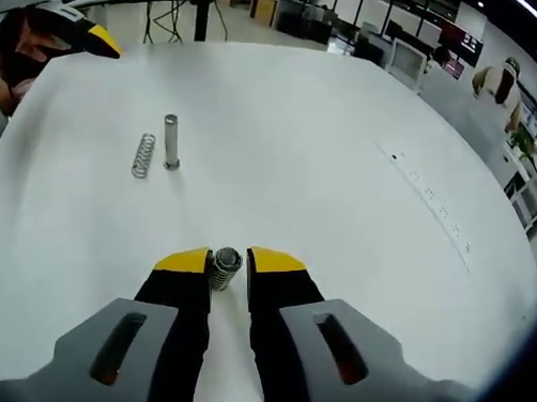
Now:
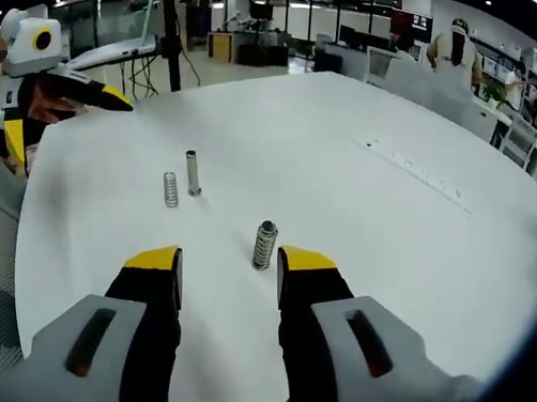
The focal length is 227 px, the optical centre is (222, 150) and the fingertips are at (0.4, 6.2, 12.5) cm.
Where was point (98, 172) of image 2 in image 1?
[77, 119]
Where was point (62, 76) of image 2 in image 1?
[52, 12]
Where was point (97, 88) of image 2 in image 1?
[85, 28]
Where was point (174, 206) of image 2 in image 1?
[142, 177]
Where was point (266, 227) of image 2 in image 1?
[227, 260]
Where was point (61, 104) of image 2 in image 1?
[50, 41]
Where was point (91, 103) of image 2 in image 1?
[76, 44]
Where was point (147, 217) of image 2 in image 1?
[110, 184]
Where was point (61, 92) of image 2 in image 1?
[49, 29]
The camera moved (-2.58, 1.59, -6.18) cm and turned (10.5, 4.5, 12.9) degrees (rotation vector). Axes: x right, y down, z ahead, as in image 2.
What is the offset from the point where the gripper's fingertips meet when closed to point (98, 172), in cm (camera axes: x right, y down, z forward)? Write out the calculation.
In image 1: (77, 119)
Lens distortion: too large to triangulate
Depth by eye ≈ 31.0 cm
Right of the camera ≈ -18.8 cm
Down from the camera ≈ 3.4 cm
From the fingertips = (right, down, depth) - fingertips = (-18.8, 3.4, 31.0) - (0.4, 6.2, 12.5) = (-19.2, -2.8, 18.5) cm
Would the fingertips close on that exact spot? no
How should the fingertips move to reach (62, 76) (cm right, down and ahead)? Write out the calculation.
In image 1: (52, 12)
Lens distortion: too large to triangulate
Depth by eye ≈ 21.3 cm
Right of the camera ≈ -19.2 cm
Down from the camera ≈ -8.9 cm
From the fingertips = (right, down, depth) - fingertips = (-19.2, -8.9, 21.3) - (0.4, 6.2, 12.5) = (-19.6, -15.1, 8.8) cm
Would the fingertips close on that exact spot? no
